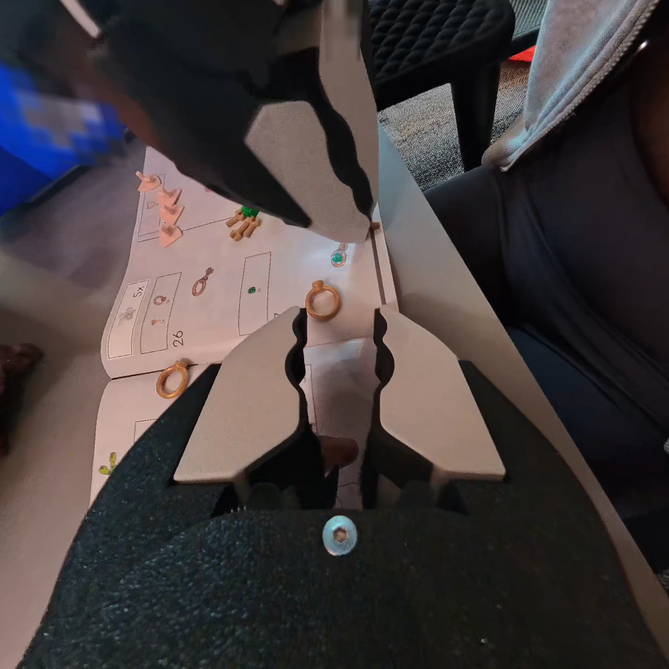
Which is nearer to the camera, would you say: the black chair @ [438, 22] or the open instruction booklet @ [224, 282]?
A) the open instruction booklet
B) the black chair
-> A
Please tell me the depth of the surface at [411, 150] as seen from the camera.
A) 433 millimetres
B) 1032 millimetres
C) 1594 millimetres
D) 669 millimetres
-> B
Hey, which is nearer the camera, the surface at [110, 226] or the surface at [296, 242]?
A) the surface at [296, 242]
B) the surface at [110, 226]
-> A
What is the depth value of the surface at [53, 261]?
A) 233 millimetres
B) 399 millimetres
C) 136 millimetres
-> A
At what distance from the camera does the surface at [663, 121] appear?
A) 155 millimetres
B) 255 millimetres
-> A
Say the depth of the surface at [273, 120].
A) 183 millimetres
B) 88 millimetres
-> B
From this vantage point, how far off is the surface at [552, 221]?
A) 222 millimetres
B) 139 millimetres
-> A
